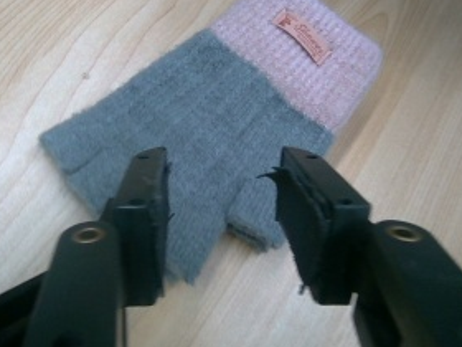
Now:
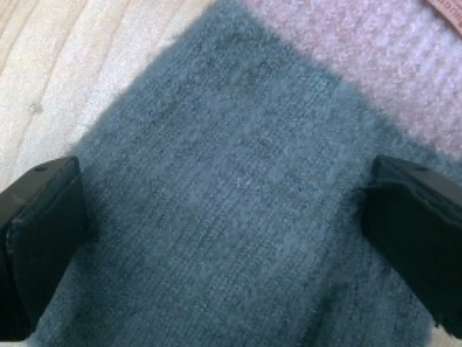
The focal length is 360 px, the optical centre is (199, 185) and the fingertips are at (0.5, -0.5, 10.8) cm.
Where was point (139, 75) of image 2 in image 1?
[155, 61]
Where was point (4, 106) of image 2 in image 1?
[66, 72]
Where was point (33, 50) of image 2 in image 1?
[88, 44]
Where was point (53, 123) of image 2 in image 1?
[96, 84]
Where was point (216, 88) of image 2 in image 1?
[196, 72]
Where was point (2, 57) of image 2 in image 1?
[68, 45]
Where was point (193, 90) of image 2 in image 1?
[183, 71]
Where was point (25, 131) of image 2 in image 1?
[77, 87]
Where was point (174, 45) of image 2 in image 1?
[176, 49]
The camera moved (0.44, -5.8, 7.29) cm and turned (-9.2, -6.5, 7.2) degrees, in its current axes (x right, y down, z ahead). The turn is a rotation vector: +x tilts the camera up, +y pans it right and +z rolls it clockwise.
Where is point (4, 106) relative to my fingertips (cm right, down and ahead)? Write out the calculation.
Match in image 1: (66, 72)
Lens distortion: small
With the camera's turn undone = (66, 72) rotated by (9.2, 6.5, -7.2) degrees = (87, 26)
Shift in x = 87 - 4 = 83 px
Pixels from centre = 87 - 199 = -112 px
Depth = (focal length * move right - pixels from centre * move ahead) / shift = (360 * 0.44 - (-112) * 7.29) / 83 = (158.4 - (-816.48)) / 83 = 974.88 / 83 = 11.7 cm
Right of the camera = (x - centre x) * depth / focal length = (4 - 199) * 11.7 / 360 = -6.3 cm
Down from the camera = (y - centre y) * depth / focal length = (106 - 185) * 11.7 / 360 = -2.6 cm
From the fingertips = (right, down, depth) - fingertips = (-6.3, -2.6, 11.7) - (0.5, -0.5, 10.8) = (-6.8, -2.1, 0.9) cm
Would the fingertips close on that exact spot? no
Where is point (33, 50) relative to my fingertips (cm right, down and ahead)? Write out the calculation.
Match in image 1: (88, 44)
Lens distortion: small
With the camera's turn undone = (88, 44) rotated by (9.2, 6.5, -7.2) degrees = (104, -8)
Shift in x = 104 - 33 = 71 px
Pixels from centre = 104 - 199 = -95 px
Depth = (focal length * move right - pixels from centre * move ahead) / shift = (360 * 0.44 - (-95) * 7.29) / 71 = (158.4 - (-692.55)) / 71 = 850.95 / 71 = 12.0 cm
Right of the camera = (x - centre x) * depth / focal length = (33 - 199) * 12.0 / 360 = -5.5 cm
Down from the camera = (y - centre y) * depth / focal length = (50 - 185) * 12.0 / 360 = -4.5 cm
From the fingertips = (right, down, depth) - fingertips = (-5.5, -4.5, 12.0) - (0.5, -0.5, 10.8) = (-6.0, -4.0, 1.2) cm
Would the fingertips close on that exact spot? no
